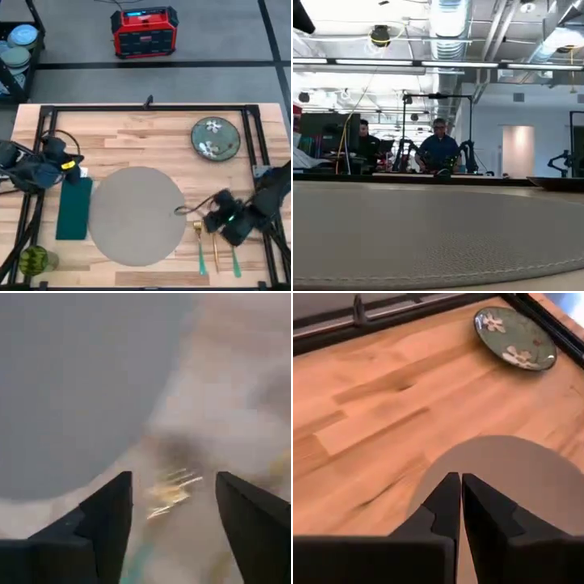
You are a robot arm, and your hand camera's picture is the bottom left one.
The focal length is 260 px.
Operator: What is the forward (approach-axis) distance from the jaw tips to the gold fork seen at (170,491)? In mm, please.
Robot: 78mm.
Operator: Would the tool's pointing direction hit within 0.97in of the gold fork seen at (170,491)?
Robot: Nope.
